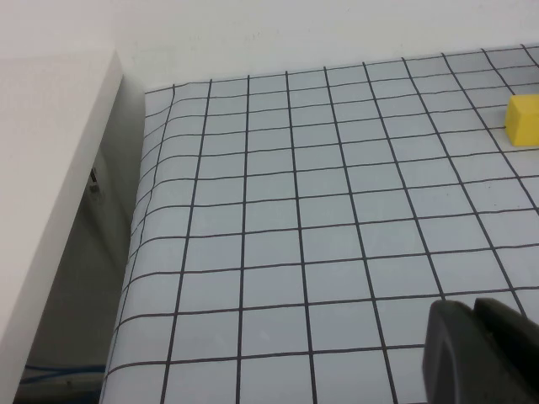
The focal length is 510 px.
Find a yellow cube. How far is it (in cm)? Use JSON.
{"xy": [523, 108], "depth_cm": 51.8}
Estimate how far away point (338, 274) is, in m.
0.43
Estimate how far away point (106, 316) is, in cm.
85.9
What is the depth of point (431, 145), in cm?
55.4
